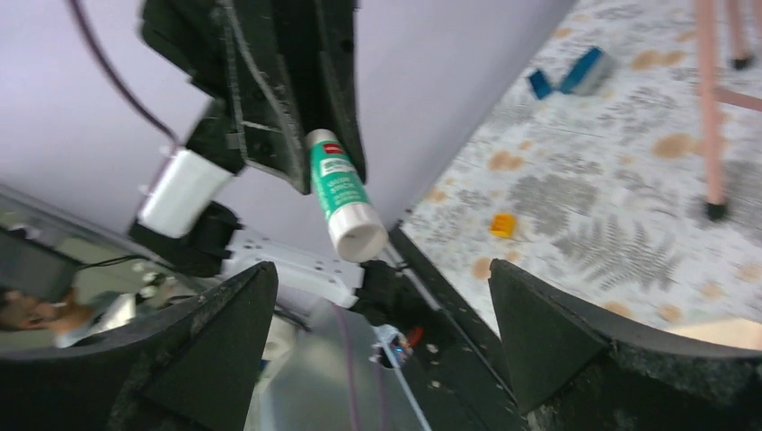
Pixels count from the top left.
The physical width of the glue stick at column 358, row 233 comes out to 0.7 in.
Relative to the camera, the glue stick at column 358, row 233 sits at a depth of 5.4 in.
